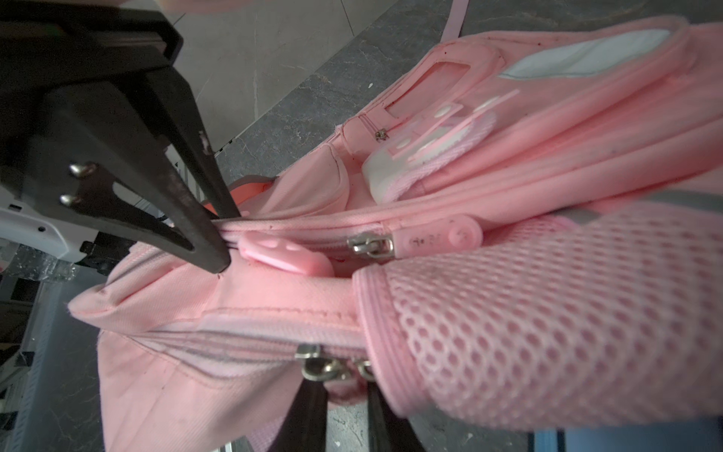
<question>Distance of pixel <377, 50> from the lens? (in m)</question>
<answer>Estimated at 0.462 meters.</answer>
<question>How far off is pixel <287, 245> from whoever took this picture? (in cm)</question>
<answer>Somewhere near 9.5 centimeters.</answer>
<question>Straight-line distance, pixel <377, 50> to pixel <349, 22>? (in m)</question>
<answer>Best guess: 0.166 meters.</answer>
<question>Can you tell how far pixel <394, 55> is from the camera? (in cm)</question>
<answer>It's roughly 43.6 centimeters from the lens.</answer>
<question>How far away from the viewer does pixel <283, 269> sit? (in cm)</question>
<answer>It's 9.3 centimeters away.</answer>
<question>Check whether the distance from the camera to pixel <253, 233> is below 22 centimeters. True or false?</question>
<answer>true</answer>
